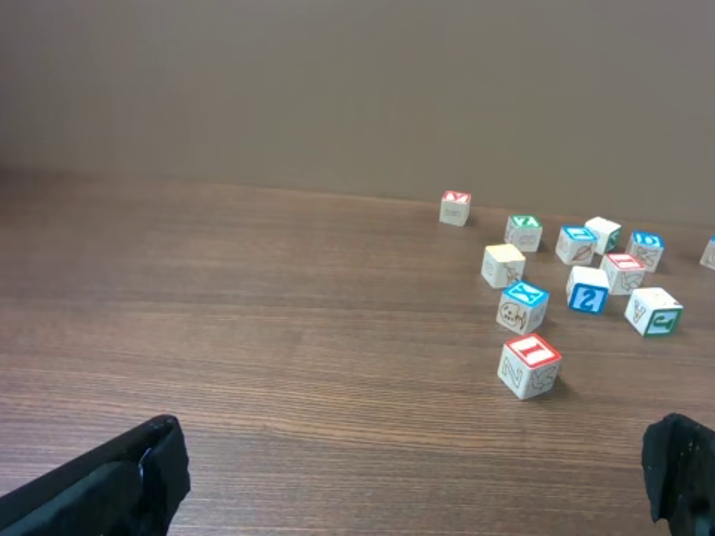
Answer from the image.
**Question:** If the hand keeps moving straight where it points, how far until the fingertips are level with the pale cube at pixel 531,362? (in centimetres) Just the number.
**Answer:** 19.6

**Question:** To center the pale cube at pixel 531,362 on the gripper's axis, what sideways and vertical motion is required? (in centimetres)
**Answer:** right: 7.3 / down: 12.8

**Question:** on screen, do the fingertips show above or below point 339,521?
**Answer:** above

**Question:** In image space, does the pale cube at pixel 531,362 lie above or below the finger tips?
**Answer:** above

